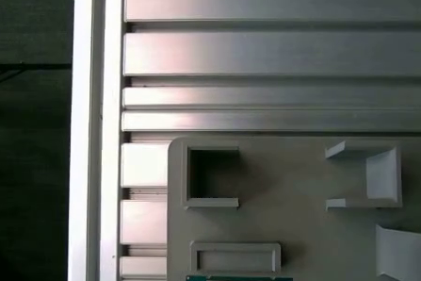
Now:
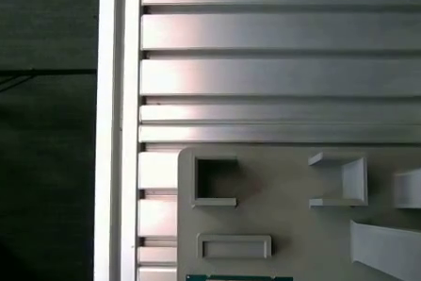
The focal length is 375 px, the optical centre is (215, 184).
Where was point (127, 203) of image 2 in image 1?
[108, 204]
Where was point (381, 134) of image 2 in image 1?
[412, 121]
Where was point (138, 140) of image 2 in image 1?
[121, 129]
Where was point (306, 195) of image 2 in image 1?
[322, 195]
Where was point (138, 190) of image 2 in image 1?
[121, 188]
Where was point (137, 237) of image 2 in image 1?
[120, 245]
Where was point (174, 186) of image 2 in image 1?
[164, 183]
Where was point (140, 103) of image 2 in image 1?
[124, 85]
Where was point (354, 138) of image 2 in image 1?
[379, 126]
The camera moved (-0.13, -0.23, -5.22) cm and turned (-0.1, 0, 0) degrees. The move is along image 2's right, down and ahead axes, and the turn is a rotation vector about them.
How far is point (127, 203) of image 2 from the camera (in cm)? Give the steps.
Match in image 1: (108, 204)
Lens distortion: small
Without the rotation = (108, 204) rotated by (0.1, 0, 0) degrees = (108, 203)
Parallax in x = 108 - 127 = -19 px
Pixels from centre = 108 - 215 = -107 px
Depth = (focal length × move right - pixels from centre × move ahead) / parallax = (375 × (-0.13) - (-107) × (-5.22)) / (-19) = (-48.75 - 558.54) / (-19) = -607.29 / (-19) = 32.0 cm
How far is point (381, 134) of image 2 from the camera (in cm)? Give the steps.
Match in image 1: (412, 121)
Lens distortion: small
Without the rotation = (412, 121) rotated by (0.1, 0, 0) degrees = (412, 120)
Parallax in x = 412 - 381 = 31 px
Pixels from centre = 412 - 215 = 197 px
Depth = (focal length × move right - pixels from centre × move ahead) / parallax = (375 × (-0.13) - 197 × (-5.22)) / 31 = (-48.75 - (-1028.34)) / 31 = 979.59 / 31 = 31.6 cm
